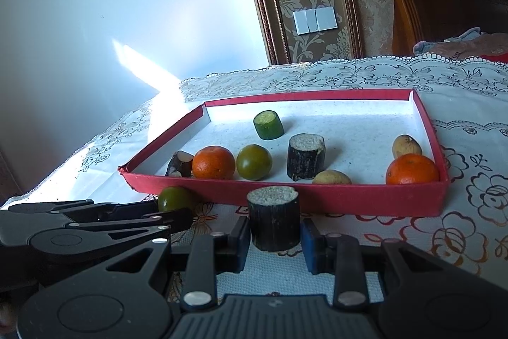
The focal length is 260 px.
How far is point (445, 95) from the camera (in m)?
0.33
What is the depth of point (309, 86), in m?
0.47
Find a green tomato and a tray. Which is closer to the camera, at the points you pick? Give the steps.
Green tomato: pixel (254, 162), depth ≈ 24.2 cm
Tray: pixel (359, 123), depth ≈ 30.7 cm
Depths: 24.2 < 30.7
Answer: green tomato
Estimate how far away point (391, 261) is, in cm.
7.0
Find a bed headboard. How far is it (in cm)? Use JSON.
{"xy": [436, 5], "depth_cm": 96.8}
